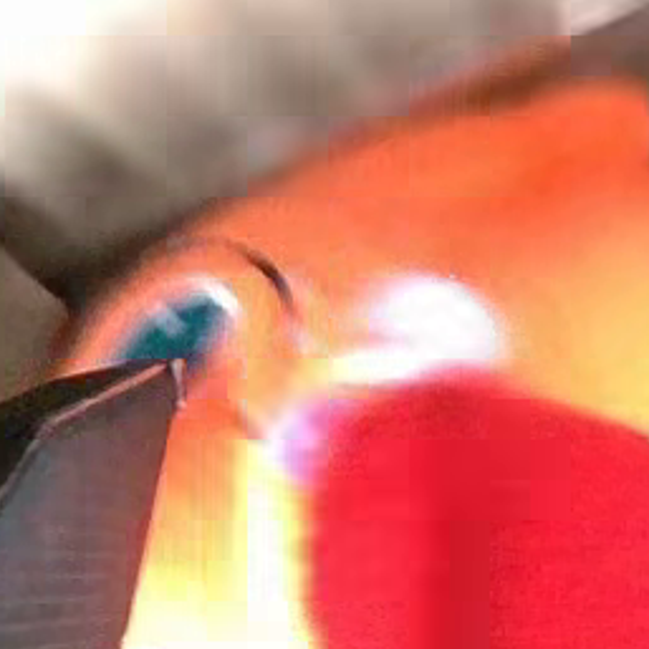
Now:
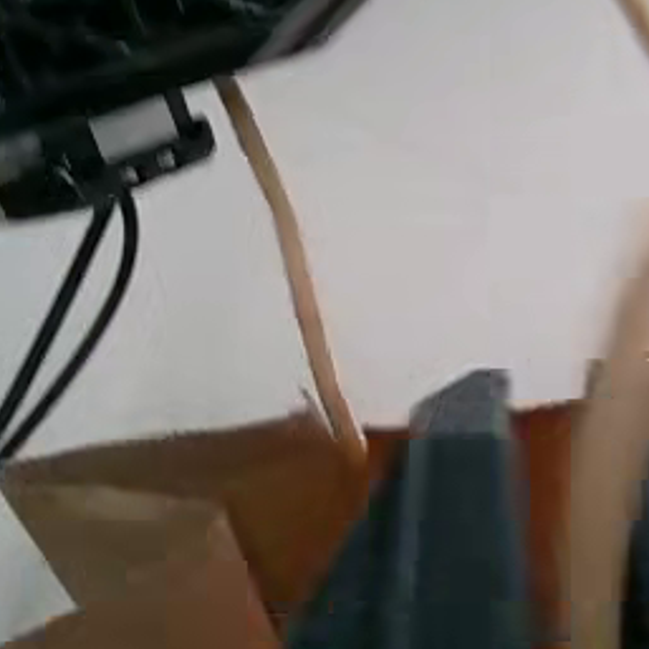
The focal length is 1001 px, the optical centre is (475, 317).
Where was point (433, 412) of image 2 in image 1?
on the gripper
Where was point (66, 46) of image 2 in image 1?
out of view
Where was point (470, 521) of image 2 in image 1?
on the gripper
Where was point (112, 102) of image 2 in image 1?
out of view
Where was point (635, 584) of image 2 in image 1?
on the gripper
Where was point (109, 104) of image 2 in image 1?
out of view
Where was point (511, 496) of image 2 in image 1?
on the gripper
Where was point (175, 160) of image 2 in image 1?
out of view
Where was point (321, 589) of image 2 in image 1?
on the gripper
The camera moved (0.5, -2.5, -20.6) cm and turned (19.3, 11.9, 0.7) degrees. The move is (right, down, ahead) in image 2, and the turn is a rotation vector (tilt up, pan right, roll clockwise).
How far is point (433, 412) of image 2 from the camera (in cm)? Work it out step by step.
Same point in image 1: it moves with the camera, so can't triangulate
Estimated depth ~ 8.3 cm
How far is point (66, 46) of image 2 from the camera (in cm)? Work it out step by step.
Same point in image 1: out of view, so can't triangulate
Estimated depth ~ 17.5 cm
